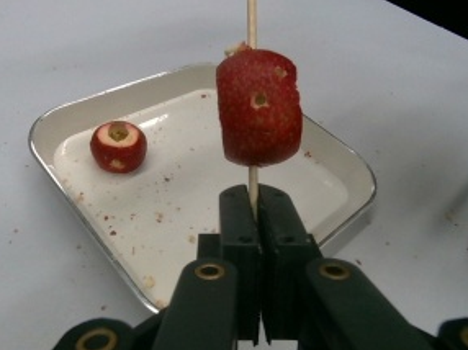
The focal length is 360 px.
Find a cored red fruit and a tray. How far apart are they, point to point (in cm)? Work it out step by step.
Cored red fruit: at (118, 139), depth ≈ 19.1 cm
Tray: at (146, 210), depth ≈ 18.0 cm
Gap in the image plane ≈ 4.1 cm
Depth gap = 19.1 − 18.0 = 1.1 cm
Straight-line distance = √(gap in the image plane² + depth gap²) = √(4.1² + 1.1²) = 4.2 cm
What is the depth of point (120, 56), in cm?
27.6
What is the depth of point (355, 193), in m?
0.206
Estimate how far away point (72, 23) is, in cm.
29.9
